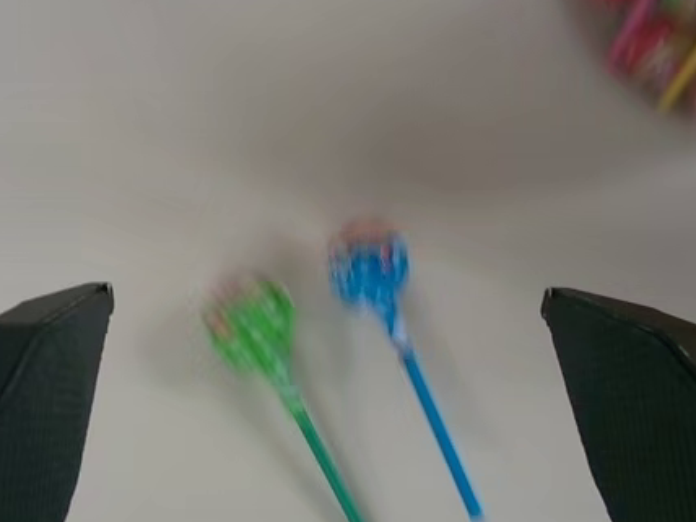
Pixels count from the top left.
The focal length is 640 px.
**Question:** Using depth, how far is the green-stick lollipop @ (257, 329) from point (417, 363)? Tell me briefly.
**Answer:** roughly 4.7cm

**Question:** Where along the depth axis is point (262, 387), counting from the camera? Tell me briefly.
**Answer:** Depth: 18.2cm.

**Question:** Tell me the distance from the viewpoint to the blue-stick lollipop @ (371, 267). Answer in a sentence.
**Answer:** I'd estimate 19.4cm.

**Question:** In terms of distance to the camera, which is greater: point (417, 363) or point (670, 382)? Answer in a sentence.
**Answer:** Point (417, 363) sits farther back.

